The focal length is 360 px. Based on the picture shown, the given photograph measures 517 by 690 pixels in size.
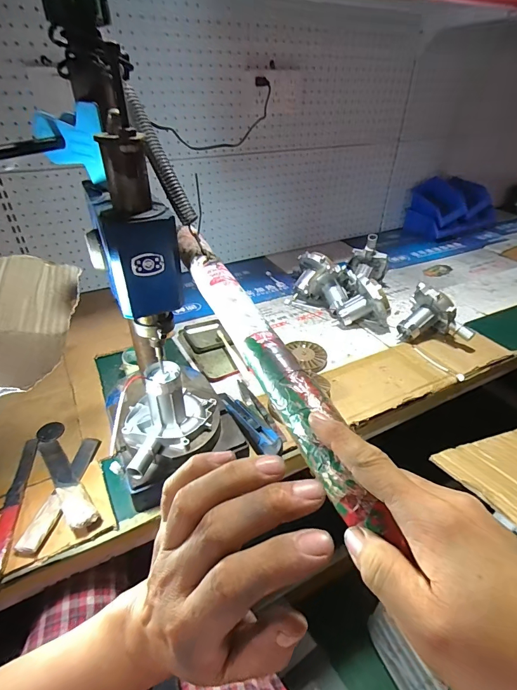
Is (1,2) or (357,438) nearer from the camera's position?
(357,438)

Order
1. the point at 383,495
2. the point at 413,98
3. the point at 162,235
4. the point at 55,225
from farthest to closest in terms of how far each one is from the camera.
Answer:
the point at 413,98, the point at 55,225, the point at 162,235, the point at 383,495

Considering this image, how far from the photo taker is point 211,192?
105.3cm

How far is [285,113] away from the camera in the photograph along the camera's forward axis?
1.04 m

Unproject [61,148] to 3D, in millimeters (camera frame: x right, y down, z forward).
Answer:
(-236, -233, 438)

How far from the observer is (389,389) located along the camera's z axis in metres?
0.69

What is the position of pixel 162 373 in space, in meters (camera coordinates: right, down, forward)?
(-0.133, 0.040, 0.488)

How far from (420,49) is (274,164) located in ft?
1.75

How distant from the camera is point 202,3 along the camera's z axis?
2.734 ft

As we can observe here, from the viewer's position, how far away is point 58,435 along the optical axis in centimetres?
61.3

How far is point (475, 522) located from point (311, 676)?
1006mm

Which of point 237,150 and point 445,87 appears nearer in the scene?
point 237,150

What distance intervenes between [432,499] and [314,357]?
58.9 centimetres

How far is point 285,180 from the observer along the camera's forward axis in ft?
3.81

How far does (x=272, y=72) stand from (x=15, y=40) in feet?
1.89

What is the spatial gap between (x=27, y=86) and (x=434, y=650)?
1093 mm

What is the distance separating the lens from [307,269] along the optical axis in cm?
103.5

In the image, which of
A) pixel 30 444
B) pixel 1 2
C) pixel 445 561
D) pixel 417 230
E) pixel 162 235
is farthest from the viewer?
pixel 417 230

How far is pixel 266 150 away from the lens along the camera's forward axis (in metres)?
1.07

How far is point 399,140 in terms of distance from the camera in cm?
126.7

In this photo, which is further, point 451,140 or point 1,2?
point 451,140

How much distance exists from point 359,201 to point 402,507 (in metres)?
1.33

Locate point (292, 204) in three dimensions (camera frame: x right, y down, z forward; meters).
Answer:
(0.109, -0.457, 1.211)
